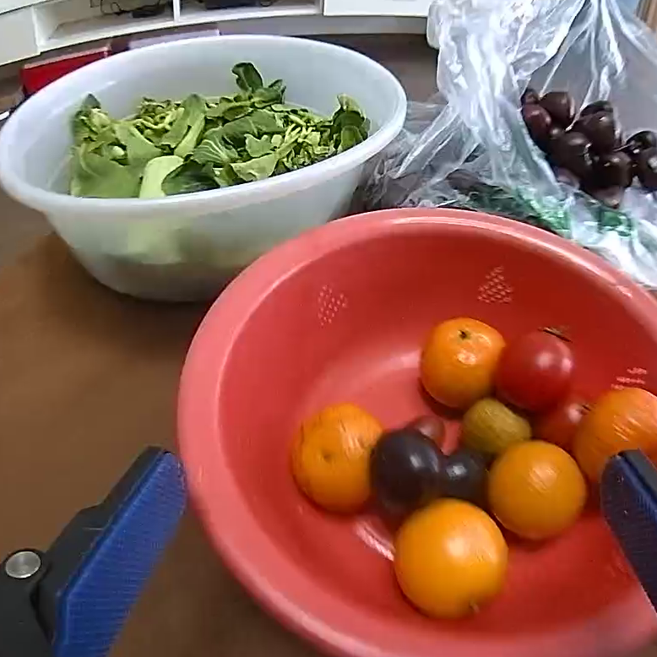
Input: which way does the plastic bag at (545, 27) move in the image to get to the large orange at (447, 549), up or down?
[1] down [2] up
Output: 1
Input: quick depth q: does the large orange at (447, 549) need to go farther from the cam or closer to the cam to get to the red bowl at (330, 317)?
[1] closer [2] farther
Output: 2
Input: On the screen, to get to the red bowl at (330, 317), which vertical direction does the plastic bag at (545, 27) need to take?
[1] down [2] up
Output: 1
